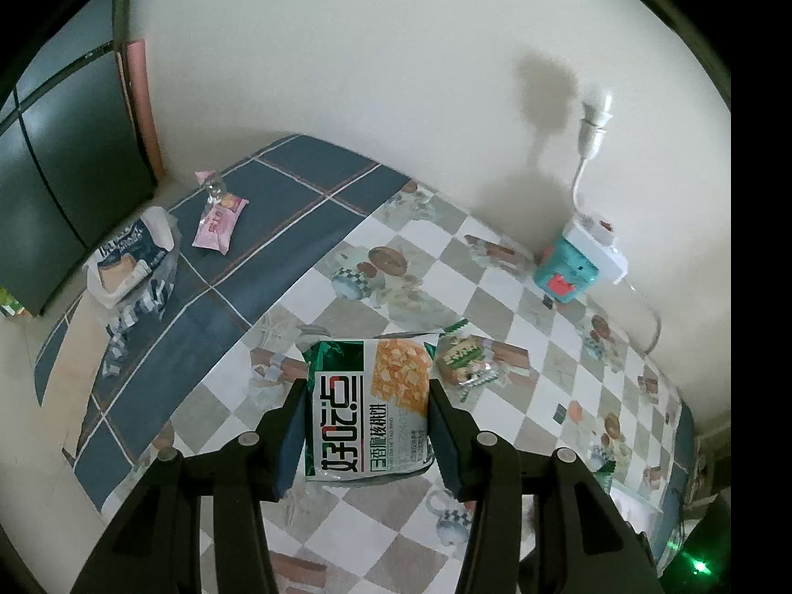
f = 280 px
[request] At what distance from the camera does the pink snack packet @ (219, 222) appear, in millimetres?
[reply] 311 mm
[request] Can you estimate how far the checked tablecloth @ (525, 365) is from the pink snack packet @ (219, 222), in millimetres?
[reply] 426 mm
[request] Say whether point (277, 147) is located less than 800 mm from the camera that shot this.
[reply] yes
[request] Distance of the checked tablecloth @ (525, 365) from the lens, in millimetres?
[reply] 305 mm
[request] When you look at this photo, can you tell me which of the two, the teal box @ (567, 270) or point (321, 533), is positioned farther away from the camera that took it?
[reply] the teal box @ (567, 270)
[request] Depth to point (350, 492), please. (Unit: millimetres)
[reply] 219 mm
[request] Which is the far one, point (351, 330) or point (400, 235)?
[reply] point (400, 235)
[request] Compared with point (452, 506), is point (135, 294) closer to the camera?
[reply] no
